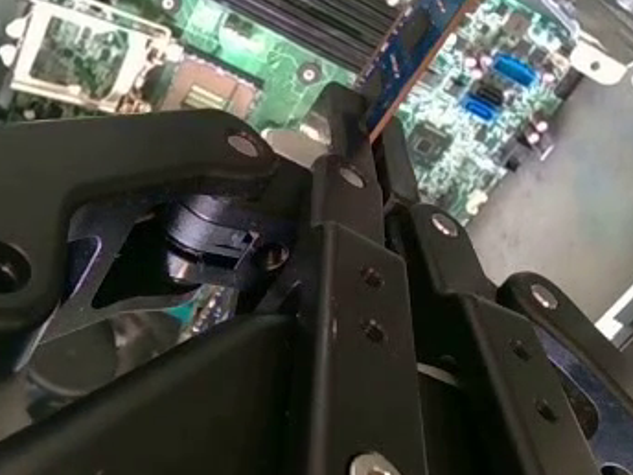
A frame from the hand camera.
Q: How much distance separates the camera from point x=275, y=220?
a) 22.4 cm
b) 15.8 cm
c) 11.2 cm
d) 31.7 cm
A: c) 11.2 cm
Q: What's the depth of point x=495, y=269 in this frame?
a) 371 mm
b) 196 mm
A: a) 371 mm
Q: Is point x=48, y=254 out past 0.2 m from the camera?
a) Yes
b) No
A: b) No
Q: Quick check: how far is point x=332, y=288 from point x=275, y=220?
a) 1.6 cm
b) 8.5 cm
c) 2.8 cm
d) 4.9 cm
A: c) 2.8 cm
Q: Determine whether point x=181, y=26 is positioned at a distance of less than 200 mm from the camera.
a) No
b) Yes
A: a) No
